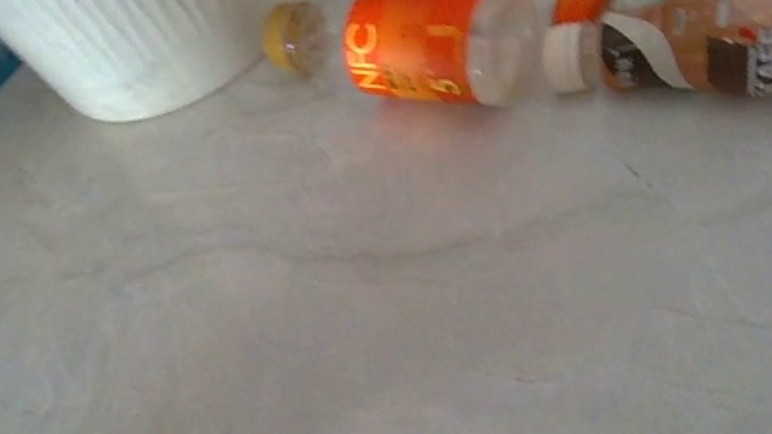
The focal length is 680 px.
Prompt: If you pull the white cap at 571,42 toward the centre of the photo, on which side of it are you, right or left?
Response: left

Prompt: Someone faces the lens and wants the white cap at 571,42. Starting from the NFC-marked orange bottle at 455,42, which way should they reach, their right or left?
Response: left

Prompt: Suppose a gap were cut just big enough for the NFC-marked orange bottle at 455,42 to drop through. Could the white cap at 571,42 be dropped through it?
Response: yes

